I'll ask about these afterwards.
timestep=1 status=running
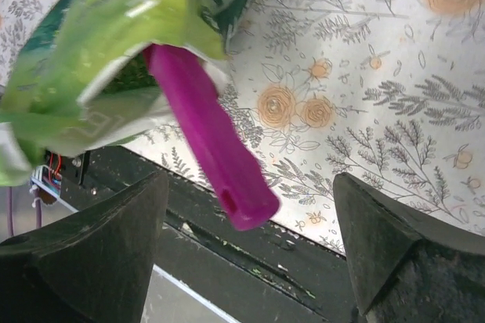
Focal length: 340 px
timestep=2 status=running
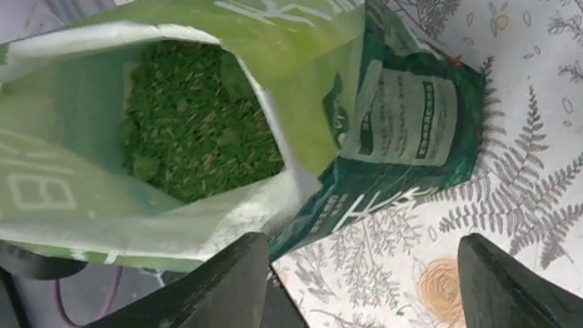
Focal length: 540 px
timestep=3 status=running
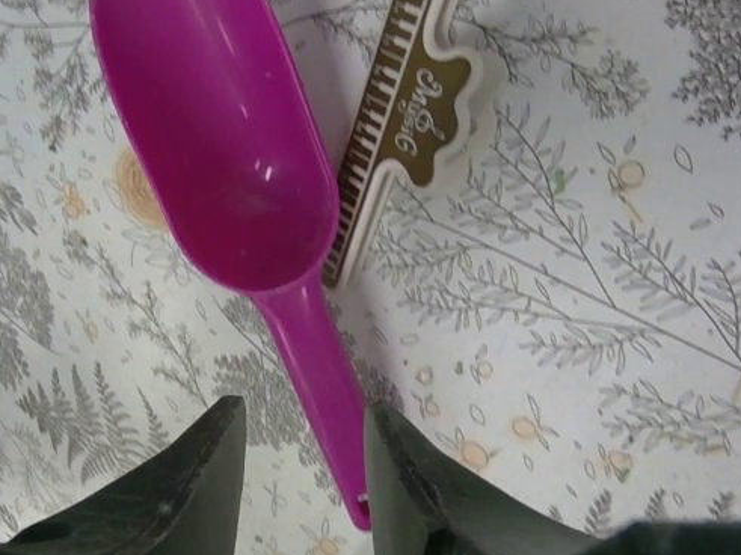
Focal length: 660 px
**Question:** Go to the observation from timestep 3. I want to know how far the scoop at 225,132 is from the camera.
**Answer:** about 0.219m

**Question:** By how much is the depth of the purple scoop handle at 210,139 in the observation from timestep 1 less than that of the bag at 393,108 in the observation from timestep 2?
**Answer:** 0.069m

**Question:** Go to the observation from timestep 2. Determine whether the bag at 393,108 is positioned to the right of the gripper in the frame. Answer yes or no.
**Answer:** yes

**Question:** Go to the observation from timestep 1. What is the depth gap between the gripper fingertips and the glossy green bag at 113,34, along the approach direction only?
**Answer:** about 0.086m

